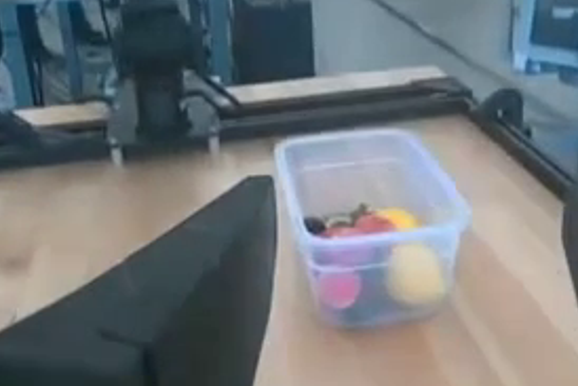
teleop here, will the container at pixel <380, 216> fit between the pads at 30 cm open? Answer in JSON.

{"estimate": true}

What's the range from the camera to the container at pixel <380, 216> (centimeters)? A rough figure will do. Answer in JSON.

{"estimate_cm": 55}

